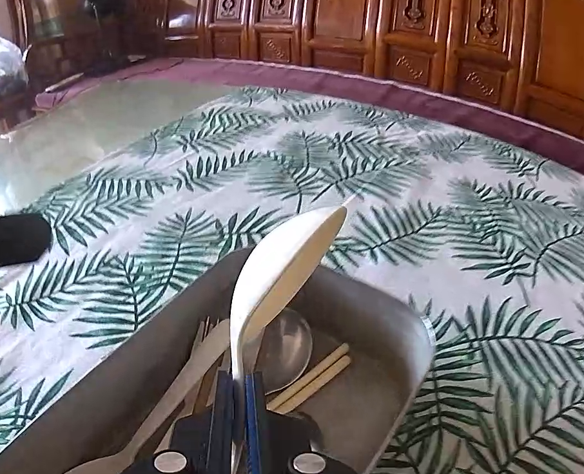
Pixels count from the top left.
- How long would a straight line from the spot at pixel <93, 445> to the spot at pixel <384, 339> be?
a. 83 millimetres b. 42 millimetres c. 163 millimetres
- c
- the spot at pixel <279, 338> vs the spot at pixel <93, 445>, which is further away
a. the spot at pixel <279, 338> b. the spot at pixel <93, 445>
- a
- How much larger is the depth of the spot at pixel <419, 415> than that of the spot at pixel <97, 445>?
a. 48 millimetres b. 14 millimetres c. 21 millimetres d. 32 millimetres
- d
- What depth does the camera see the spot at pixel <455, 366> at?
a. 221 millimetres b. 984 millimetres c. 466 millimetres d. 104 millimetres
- a
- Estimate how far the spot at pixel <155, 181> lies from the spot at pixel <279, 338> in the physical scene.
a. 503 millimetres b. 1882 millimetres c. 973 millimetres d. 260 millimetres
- d
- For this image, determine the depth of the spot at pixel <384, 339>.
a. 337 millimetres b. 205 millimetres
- b
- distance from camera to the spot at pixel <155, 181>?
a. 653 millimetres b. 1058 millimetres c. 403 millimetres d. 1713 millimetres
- c
